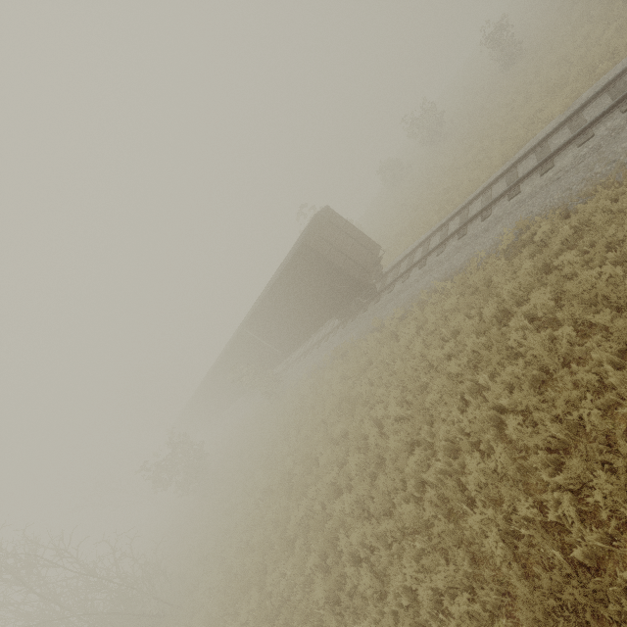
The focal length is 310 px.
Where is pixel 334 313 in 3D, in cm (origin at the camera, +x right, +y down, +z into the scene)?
(113, 3, 1684)

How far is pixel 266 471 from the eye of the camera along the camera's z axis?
15938 mm

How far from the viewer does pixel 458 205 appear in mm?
15531

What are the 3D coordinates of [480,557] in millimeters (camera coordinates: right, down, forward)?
(2914, 4264, 5469)

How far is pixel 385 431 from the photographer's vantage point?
959 centimetres

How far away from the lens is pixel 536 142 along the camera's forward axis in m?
10.7

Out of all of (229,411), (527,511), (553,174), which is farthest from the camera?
(229,411)

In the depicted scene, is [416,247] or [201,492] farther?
[201,492]

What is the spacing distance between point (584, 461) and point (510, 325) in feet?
11.6

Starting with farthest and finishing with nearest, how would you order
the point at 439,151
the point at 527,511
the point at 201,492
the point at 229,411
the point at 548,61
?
the point at 229,411 → the point at 201,492 → the point at 439,151 → the point at 548,61 → the point at 527,511

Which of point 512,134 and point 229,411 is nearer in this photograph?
point 512,134

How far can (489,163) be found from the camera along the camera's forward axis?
49.3 ft

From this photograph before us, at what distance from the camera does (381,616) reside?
6.22m

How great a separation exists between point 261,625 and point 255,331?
14.4 meters

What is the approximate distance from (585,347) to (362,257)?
418 inches

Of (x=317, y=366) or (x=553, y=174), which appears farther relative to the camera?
(x=317, y=366)

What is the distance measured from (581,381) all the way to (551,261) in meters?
3.50

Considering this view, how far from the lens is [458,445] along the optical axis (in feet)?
22.3

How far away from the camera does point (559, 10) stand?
62.2 ft

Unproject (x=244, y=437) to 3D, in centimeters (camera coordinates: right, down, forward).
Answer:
(-539, 968, 2448)

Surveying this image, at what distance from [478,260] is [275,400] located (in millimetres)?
17509

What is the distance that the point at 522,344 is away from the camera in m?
7.14

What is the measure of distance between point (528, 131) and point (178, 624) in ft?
90.7
